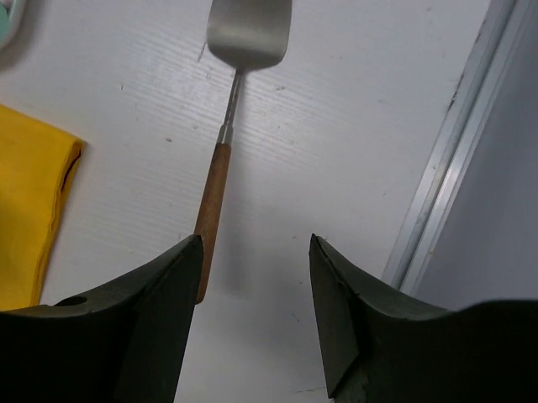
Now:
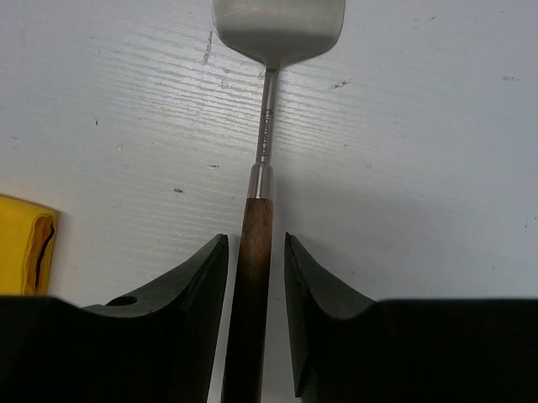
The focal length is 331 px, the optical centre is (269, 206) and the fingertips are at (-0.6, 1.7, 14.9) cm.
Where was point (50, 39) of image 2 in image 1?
[100, 29]
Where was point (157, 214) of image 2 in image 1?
[152, 154]
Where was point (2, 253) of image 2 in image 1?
[47, 162]
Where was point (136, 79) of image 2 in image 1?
[152, 64]
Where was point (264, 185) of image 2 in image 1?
[227, 136]
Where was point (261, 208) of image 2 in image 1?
[223, 149]
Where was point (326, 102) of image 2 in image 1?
[270, 98]
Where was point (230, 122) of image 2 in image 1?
[209, 101]
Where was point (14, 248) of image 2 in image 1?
[56, 159]
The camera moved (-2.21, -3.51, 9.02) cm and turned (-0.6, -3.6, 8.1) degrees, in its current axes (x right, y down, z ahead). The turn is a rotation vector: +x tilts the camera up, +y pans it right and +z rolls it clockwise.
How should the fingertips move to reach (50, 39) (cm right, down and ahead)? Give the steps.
Same point in image 1: (100, 29)
Lens distortion: small
Corrected for the turn = (100, 29) rotated by (0.6, 3.6, -8.1) degrees = (102, 54)
Shift in x = 102 - 50 = 52 px
Pixels from centre = 102 - 269 = -167 px
Depth = (focal length * move right - pixels from centre * move ahead) / shift = (331 * (-2.21) - (-167) * 9.02) / 52 = (-731.51 - (-1506.34)) / 52 = 774.83 / 52 = 14.9 cm
Right of the camera: about -10.0 cm
Down from the camera: about -7.6 cm
From the fingertips = (right, down, depth) - fingertips = (-10.0, -7.6, 14.9) - (-0.6, 1.7, 14.9) = (-9.4, -9.3, 0.0) cm
Between the fingers? no
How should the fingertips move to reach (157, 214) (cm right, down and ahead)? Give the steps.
Same point in image 1: (152, 154)
Lens distortion: small
Corrected for the turn = (152, 154) rotated by (0.6, 3.6, -8.1) degrees = (168, 167)
Shift in y = 167 - 214 = -47 px
Pixels from centre = 167 - 206 = -39 px
Depth = (focal length * move down - pixels from centre * move ahead) / shift = (331 * (-3.51) - (-39) * 9.02) / (-47) = (-1161.81 - (-351.78)) / (-47) = -810.03 / (-47) = 17.2 cm
Right of the camera = (x - centre x) * depth / focal length = (157 - 269) * 17.2 / 331 = -5.8 cm
Down from the camera = (y - centre y) * depth / focal length = (214 - 206) * 17.2 / 331 = 0.4 cm
From the fingertips = (right, down, depth) - fingertips = (-5.8, 0.4, 17.2) - (-0.6, 1.7, 14.9) = (-5.2, -1.3, 2.3) cm
Between the fingers? no
